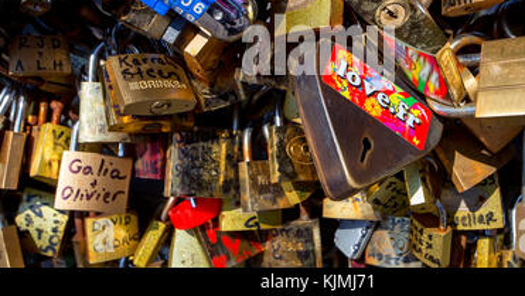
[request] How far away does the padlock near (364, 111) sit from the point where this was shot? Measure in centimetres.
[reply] That's 53 cm.
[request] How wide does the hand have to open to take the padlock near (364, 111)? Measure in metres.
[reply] Around 0.07 m, I'd say.
